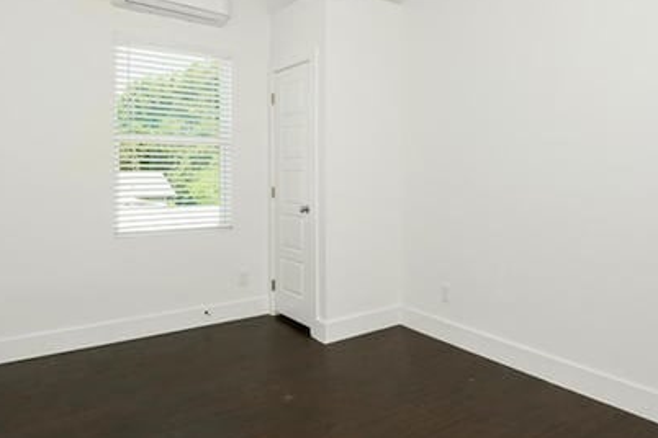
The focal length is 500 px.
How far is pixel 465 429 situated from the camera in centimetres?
248

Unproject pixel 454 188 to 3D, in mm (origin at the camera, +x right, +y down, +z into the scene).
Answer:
(919, -225, 3585)

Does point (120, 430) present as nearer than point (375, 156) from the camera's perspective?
Yes

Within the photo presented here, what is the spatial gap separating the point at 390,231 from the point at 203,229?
150 centimetres

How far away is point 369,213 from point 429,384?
4.66 feet

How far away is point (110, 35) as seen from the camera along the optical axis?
12.0 ft

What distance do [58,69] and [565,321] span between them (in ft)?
12.0

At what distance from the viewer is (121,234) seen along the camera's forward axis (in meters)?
3.83

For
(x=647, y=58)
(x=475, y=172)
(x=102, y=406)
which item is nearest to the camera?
(x=647, y=58)

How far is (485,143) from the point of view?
130 inches

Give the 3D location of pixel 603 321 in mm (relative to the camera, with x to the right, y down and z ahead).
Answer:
(1508, 558, 2684)

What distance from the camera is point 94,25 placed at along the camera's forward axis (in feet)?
11.8

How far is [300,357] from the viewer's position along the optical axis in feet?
11.4

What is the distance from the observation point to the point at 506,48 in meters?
3.12

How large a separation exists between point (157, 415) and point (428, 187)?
232 centimetres

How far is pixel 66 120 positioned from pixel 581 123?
11.0ft

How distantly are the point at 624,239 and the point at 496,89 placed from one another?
4.12 ft

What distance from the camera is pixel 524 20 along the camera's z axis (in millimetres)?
2985

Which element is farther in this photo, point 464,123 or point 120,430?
point 464,123

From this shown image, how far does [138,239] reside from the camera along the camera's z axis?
12.8 ft

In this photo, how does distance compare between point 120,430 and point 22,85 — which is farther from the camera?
point 22,85

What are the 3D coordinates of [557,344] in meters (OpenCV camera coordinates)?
(1.36, 0.74, 2.93)

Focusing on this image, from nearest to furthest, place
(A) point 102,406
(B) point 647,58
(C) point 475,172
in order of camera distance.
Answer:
1. (B) point 647,58
2. (A) point 102,406
3. (C) point 475,172
